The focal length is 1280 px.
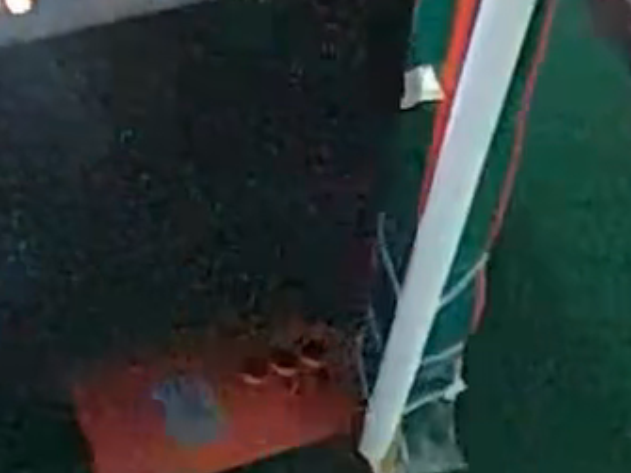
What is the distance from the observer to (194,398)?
792 millimetres

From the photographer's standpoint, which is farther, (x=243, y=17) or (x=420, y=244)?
(x=420, y=244)

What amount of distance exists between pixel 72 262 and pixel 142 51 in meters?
0.123

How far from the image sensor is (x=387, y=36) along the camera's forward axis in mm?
618

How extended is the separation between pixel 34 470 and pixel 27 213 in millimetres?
169

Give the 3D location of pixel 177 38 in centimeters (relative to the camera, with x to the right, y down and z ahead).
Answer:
(-6.5, -9.3, 59.8)

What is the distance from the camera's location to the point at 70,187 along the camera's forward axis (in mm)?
619

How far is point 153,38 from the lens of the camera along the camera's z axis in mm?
591

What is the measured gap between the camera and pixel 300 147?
675 millimetres

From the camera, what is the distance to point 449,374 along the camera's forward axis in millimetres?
792

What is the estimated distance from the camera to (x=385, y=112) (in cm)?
65.8

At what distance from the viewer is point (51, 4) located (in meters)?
0.574

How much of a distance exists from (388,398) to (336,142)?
0.165m

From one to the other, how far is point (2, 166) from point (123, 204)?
0.236ft

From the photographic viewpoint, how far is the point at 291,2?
59.4 centimetres

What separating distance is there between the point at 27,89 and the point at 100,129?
4.2cm

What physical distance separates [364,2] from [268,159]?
0.116 metres

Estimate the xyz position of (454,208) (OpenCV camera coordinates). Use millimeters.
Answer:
(68, -14, 632)

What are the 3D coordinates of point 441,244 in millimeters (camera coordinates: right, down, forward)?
(64, 3, 656)
